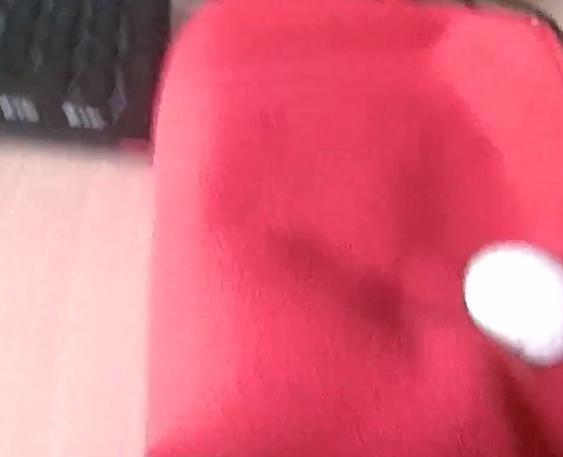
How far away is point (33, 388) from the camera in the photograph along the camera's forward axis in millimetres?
188

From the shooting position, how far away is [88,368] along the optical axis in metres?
0.201

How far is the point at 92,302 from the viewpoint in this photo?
21.9cm

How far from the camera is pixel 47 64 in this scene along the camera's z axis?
0.790ft

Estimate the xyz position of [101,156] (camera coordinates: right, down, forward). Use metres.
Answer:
(-0.081, -0.034, 0.266)

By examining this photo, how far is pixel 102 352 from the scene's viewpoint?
20.8 centimetres

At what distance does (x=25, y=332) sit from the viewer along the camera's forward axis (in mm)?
200

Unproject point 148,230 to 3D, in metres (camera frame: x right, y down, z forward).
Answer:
(-0.056, 0.000, 0.252)

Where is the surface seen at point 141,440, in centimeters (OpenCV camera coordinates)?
(-4.8, 7.1, 19.2)

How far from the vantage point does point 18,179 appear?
241 mm

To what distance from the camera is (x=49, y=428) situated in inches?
7.13

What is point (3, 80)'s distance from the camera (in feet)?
0.748
